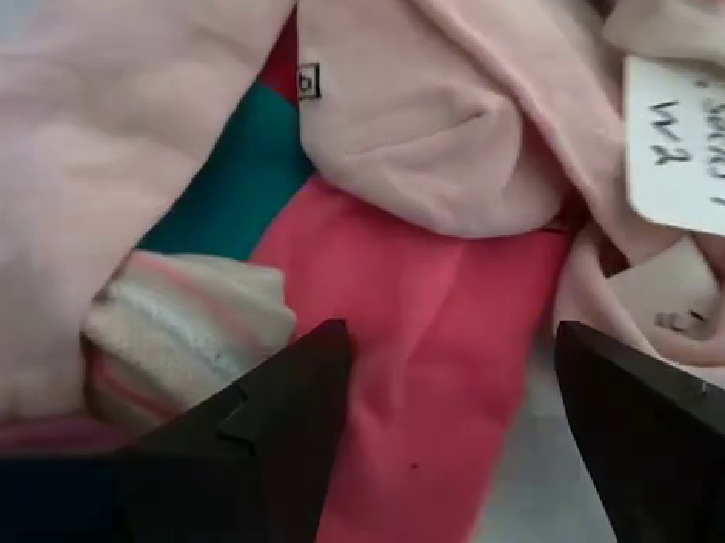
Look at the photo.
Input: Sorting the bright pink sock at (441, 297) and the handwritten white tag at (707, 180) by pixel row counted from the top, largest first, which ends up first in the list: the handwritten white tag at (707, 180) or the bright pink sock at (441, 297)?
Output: The bright pink sock.
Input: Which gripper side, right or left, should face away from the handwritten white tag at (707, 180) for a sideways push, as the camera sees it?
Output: Left.
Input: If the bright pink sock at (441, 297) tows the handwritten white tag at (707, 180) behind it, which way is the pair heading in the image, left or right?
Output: Left.
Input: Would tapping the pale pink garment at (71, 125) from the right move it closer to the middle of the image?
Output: No.
